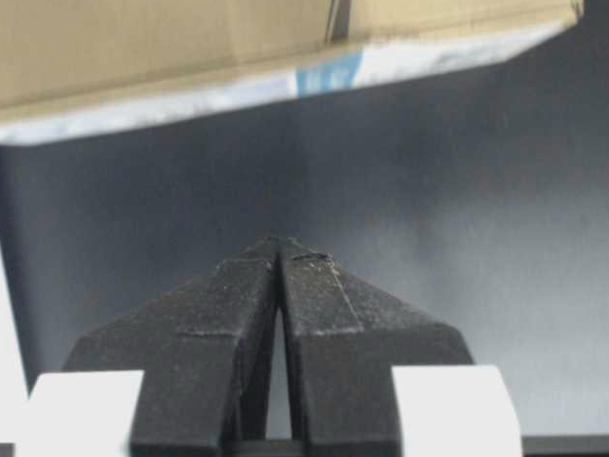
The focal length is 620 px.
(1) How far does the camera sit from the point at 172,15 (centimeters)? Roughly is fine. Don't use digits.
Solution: eighteen centimetres
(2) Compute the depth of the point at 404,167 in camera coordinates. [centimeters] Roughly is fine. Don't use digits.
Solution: twenty-six centimetres
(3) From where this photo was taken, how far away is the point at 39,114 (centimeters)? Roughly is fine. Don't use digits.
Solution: nineteen centimetres
